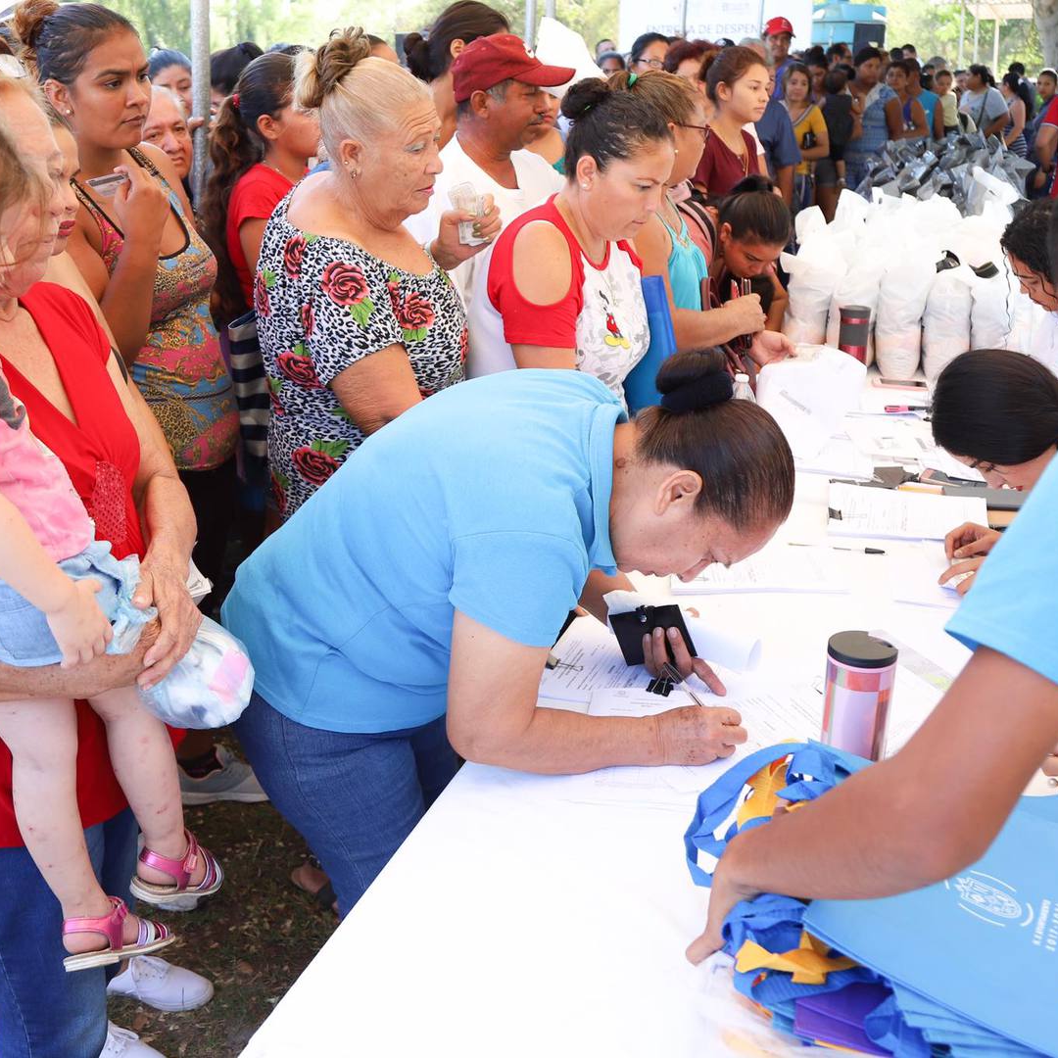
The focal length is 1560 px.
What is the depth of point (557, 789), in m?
2.114
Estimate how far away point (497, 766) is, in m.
2.144
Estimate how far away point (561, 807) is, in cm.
207.6
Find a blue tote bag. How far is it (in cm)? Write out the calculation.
Pixel: (656, 347)
Opposite edges: (639, 410), (662, 276)
Apparent span = √((662 - 639)² + (410 - 276)²) = 136 px
Actual span ≈ 29.0 cm
Depth = focal length × actual span / apparent span = 1560 × 29.0 / 136 = 332.6 cm
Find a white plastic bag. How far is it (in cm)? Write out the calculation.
Pixel: (904, 311)
Opposite edges: (889, 377), (942, 199)
Apparent span = √((942 - 889)² + (377 - 199)²) = 186 px
Actual span ≈ 48.4 cm
Depth = focal length × actual span / apparent span = 1560 × 48.4 / 186 = 405.9 cm
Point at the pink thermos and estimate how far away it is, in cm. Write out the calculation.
Pixel: (858, 693)
Opposite edges: (856, 753), (861, 633)
Apparent span = √((861 - 856)² + (753 - 633)²) = 120 px
Actual span ≈ 15.8 cm
Depth = focal length × actual span / apparent span = 1560 × 15.8 / 120 = 205.4 cm
